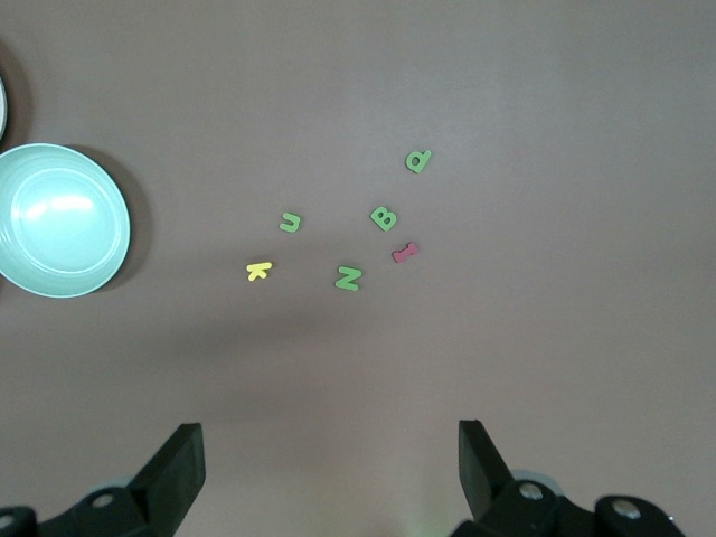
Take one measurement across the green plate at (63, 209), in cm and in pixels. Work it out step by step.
Physical size ≈ 19.3 cm
Edges: (64, 148), (64, 297)
Apparent size = 297 − 148 = 149 px
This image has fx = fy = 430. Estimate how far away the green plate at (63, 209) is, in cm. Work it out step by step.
Depth = focal length × physical size / apparent size = 430 × 19.3 / 149 = 55.7 cm
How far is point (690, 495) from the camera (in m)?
0.675
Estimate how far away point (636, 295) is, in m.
0.610
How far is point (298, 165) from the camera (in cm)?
56.8
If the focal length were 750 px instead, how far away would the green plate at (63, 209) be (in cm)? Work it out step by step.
Depth = focal length × physical size / apparent size = 750 × 19.3 / 149 = 97.1 cm
